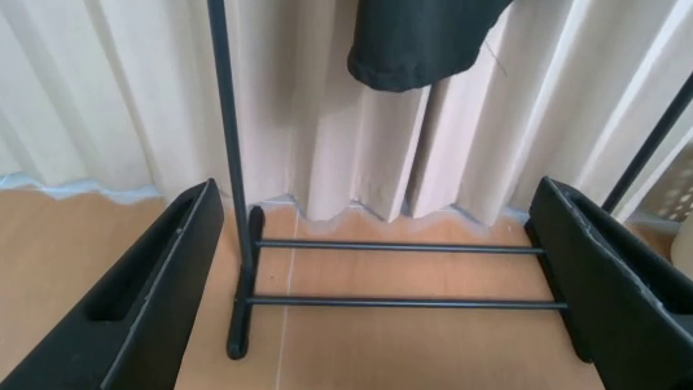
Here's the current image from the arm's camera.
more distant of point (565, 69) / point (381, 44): point (565, 69)
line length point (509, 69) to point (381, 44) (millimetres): 589
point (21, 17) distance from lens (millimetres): 833
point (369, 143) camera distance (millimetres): 1043
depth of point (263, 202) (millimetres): 1171
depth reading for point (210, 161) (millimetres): 1098
